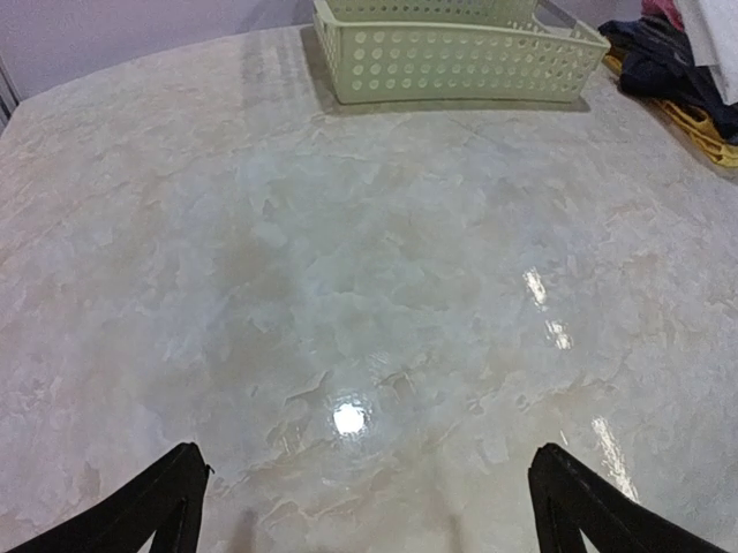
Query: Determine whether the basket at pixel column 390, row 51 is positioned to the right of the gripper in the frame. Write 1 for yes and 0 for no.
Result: 1
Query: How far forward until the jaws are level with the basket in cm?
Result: 27.4 cm
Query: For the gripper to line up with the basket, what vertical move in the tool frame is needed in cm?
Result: up: 12.9 cm
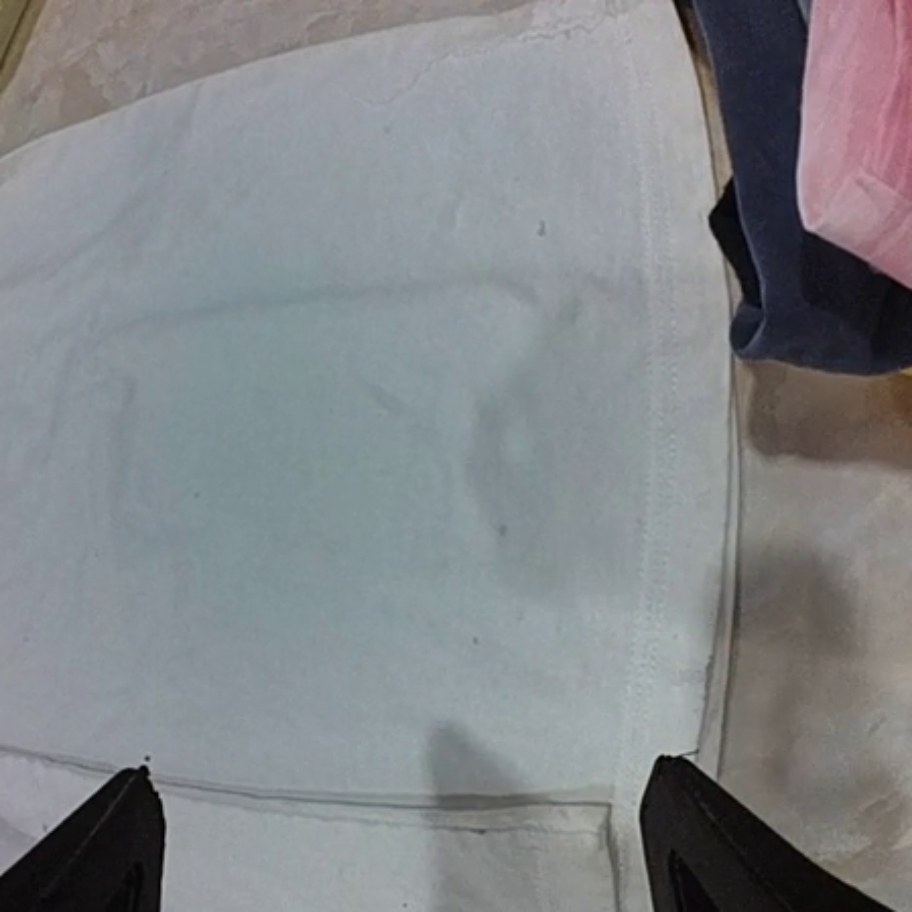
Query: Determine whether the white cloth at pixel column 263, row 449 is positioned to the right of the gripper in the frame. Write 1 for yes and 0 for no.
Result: 0
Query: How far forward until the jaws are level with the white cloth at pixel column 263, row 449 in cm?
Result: 13.1 cm
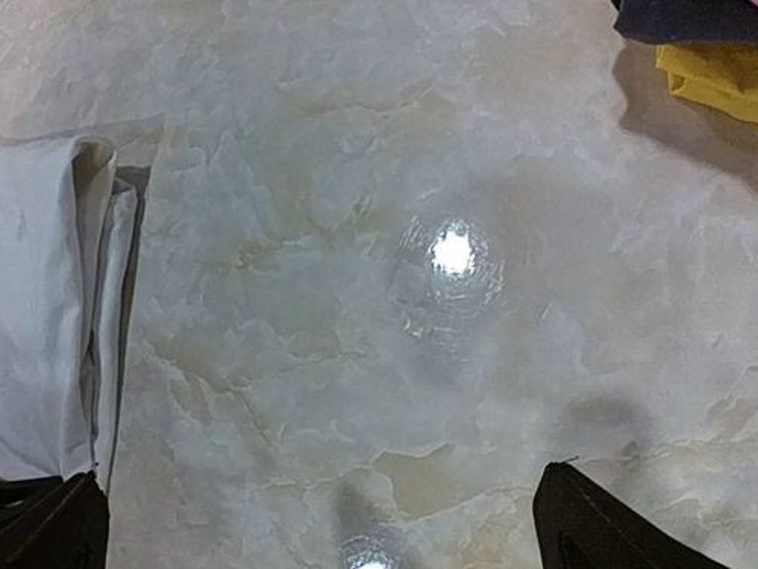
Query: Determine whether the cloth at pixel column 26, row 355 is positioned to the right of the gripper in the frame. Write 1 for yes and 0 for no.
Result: 0
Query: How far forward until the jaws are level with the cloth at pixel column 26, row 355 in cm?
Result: 14.4 cm
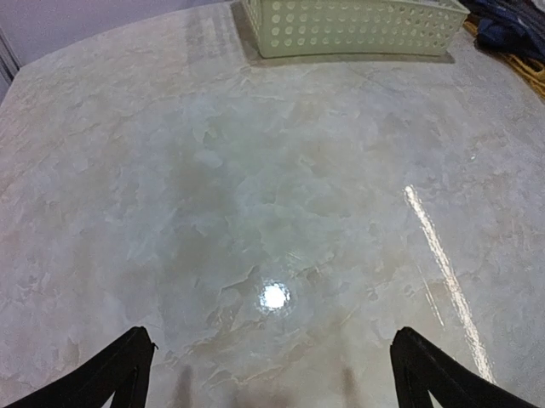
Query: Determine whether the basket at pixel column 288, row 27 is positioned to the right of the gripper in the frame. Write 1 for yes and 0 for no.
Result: 1
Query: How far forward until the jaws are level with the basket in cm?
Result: 26.3 cm
